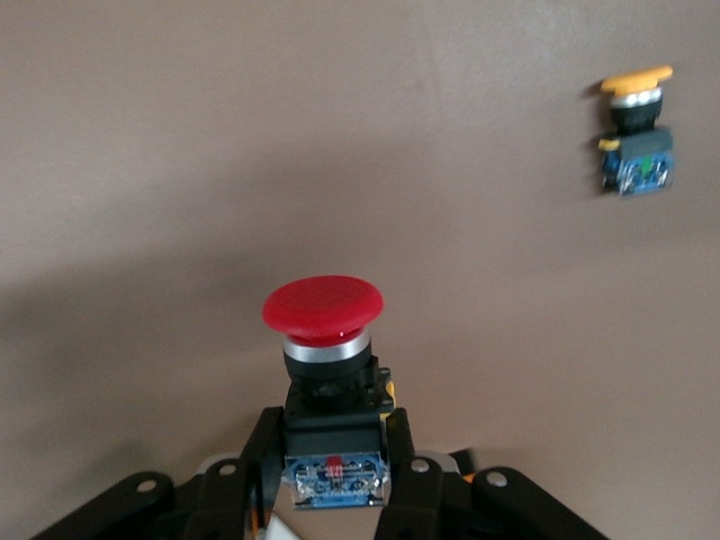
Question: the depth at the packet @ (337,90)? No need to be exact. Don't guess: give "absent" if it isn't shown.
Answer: absent

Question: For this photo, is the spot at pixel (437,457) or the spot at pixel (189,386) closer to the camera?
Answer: the spot at pixel (437,457)

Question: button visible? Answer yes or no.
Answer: yes

